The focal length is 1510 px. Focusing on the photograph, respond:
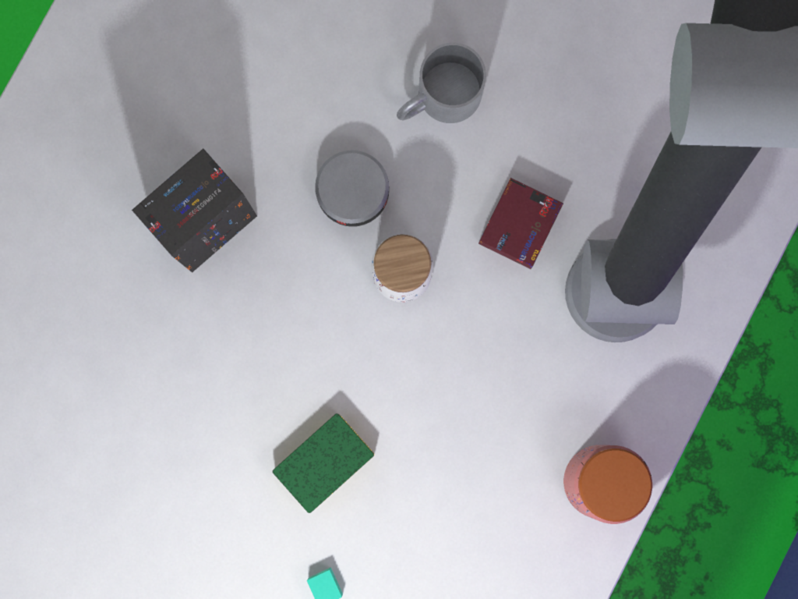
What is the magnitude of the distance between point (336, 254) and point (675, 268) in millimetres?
443

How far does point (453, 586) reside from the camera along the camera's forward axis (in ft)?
5.670

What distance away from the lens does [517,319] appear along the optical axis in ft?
5.762

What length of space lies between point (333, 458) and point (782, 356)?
1082 mm

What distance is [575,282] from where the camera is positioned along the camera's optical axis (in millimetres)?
1725

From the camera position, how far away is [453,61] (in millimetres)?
1773

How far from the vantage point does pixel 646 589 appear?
2.480m

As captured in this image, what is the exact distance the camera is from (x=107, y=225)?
69.52 inches

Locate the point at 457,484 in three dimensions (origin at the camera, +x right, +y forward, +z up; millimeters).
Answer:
(68, 1739, -213)

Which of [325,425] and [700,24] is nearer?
[700,24]

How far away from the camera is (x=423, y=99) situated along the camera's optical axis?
170.7 centimetres

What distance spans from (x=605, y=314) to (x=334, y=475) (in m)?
0.354

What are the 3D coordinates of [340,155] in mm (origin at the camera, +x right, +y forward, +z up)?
(-67, 1738, 165)

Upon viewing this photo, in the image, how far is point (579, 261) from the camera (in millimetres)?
1728

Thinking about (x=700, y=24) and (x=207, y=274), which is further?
(x=207, y=274)

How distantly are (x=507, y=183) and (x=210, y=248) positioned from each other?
1.145 ft

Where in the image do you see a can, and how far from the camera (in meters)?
(352, 188), 1.735 meters

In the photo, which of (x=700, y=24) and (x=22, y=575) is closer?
(x=700, y=24)
